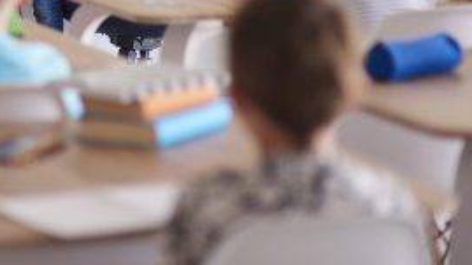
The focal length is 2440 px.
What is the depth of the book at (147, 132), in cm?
361.8
